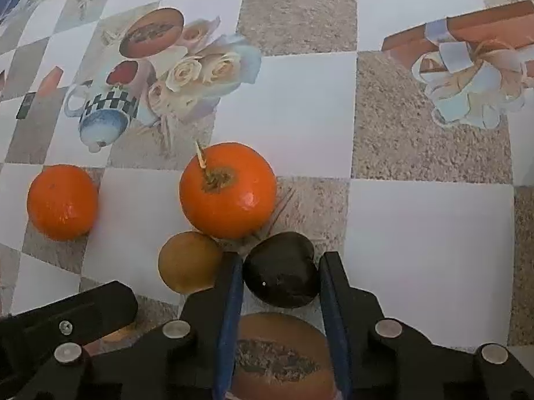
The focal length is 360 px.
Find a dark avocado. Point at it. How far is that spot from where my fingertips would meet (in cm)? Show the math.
Where the fingertips would meet: at (279, 269), depth ≈ 12.9 cm
Dark avocado: at (281, 274), depth ≈ 11.3 cm
Forward = object depth − fingertip depth = 11.3 − 12.9 = -1.6 cm
Right of the fingertips ≈ 0.1 cm
Down from the fingertips ≈ -0.3 cm
Distance = √(forward² + right² + down²) = √((-1.6)² + 0.1² + (-0.3)²) = 1.6 cm
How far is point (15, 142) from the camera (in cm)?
22.6
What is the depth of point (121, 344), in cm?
14.2
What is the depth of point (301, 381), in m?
0.115
